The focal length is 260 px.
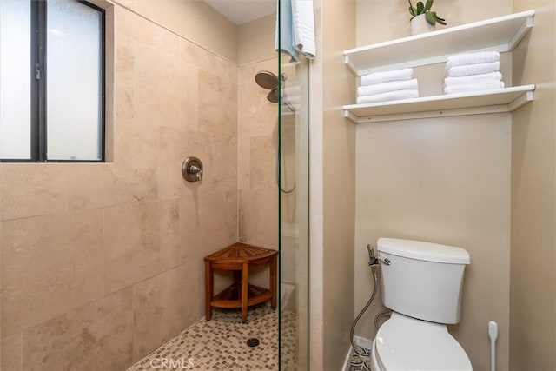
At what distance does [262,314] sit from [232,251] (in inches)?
20.5

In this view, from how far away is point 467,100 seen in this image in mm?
1248

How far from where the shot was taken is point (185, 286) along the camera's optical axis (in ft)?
5.84

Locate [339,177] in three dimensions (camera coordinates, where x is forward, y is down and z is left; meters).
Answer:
(1.37, -0.04, -0.32)

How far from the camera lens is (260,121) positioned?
2.14 meters

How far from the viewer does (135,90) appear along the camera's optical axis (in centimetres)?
145

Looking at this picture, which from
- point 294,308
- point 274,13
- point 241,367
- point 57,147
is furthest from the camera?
point 274,13

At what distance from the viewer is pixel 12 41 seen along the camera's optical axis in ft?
3.58

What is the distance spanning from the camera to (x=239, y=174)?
7.35 ft

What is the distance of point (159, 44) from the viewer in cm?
156

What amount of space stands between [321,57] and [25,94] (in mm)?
1284

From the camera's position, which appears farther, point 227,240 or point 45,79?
point 227,240

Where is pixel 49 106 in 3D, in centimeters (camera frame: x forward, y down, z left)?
(120, -36, 104)

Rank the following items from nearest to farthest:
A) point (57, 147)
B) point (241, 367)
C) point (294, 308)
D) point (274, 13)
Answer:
point (294, 308) → point (57, 147) → point (241, 367) → point (274, 13)

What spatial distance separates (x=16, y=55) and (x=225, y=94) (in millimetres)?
1208

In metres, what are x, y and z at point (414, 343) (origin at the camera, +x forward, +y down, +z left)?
(1.11, 0.67, -0.58)

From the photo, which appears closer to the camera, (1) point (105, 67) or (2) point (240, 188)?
(1) point (105, 67)

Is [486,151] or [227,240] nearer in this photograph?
[486,151]

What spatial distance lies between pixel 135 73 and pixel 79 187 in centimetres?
67

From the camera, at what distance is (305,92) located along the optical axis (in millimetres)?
1112

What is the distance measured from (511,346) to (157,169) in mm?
2097

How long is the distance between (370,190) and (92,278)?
1.58 meters

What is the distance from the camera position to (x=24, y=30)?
1.13 metres
